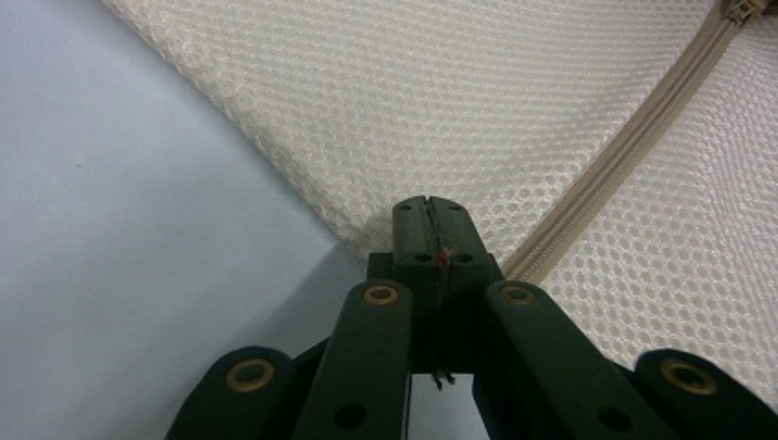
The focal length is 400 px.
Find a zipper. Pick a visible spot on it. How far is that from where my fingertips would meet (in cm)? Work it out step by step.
Where the fingertips would meet: pixel (423, 246), depth ≈ 11.4 cm
Zipper: pixel (531, 263), depth ≈ 10.6 cm
Ahead = object depth - fingertip depth = 10.6 - 11.4 = -0.8 cm
Right of the fingertips ≈ 2.8 cm
Down from the fingertips ≈ 0.4 cm
Distance = √(ahead² + right² + down²) = √((-0.8)² + 2.8² + 0.4²) = 2.9 cm
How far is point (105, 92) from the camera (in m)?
0.112
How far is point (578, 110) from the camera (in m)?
0.134
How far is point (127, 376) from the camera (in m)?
0.093
